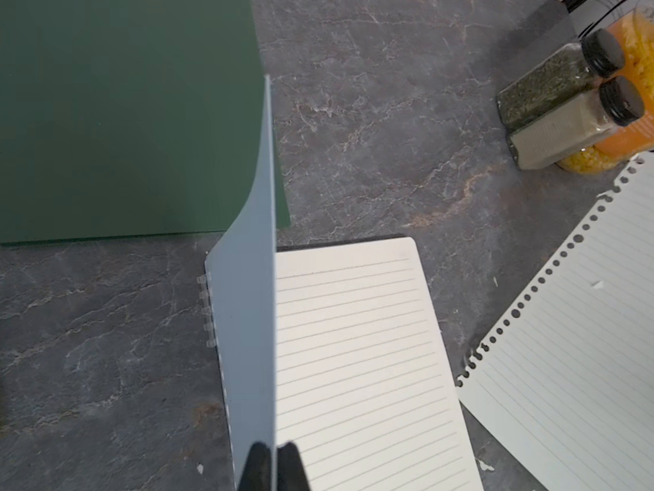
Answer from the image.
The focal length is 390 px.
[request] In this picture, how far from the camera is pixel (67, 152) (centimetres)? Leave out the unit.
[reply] 22.6
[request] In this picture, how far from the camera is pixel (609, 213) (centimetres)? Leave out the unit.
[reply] 36.2
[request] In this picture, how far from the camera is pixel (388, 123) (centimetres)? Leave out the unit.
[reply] 38.4
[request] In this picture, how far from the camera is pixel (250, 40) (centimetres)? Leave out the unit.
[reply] 32.3
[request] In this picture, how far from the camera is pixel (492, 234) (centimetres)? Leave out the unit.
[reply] 41.9
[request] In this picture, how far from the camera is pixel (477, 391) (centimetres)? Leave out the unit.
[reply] 34.5
